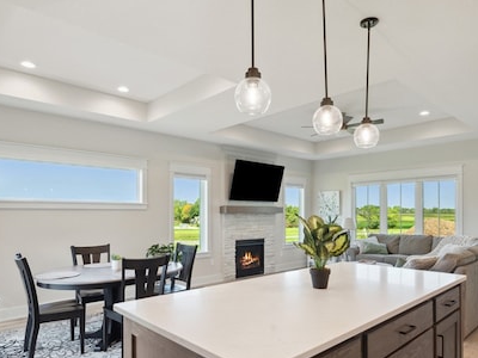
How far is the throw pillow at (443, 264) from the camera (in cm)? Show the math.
Edges: (430, 268), (459, 256)
Physical size: about 31.8 cm
Size in pixels = sqrt((459 - 430)^2 + (268 - 256)^2) = 31 px
Focal length: about 350 px
Distance = focal length * physical size / size in pixels = 350 * 31.8 / 31 = 359.0 cm
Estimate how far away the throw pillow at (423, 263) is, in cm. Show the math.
Edges: (403, 265), (437, 260)
Physical size: about 36.1 cm
Size in pixels = sqrt((437 - 403)^2 + (265 - 260)^2) = 34 px
Distance = focal length * physical size / size in pixels = 350 * 36.1 / 34 = 371.6 cm
